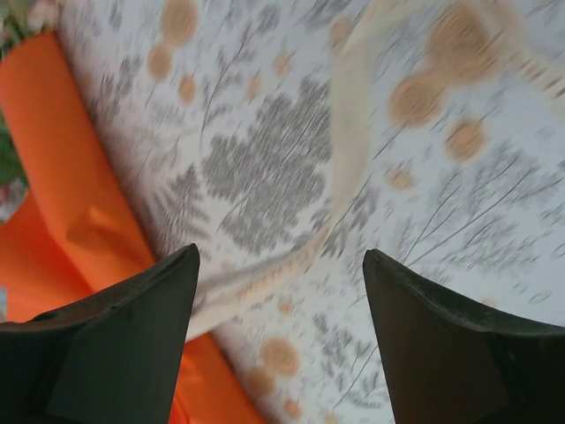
Query: Report the point-to-point distance between point (85, 42) and point (352, 193). Give it in meters. Return JSON.
Result: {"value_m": 0.307}
Query: Okay, point (181, 372) versus point (154, 364): which one's closer to the camera? Return JSON.
Result: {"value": "point (154, 364)"}
Query: Point (452, 109) further away than point (352, 193)? Return JSON.
Result: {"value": false}
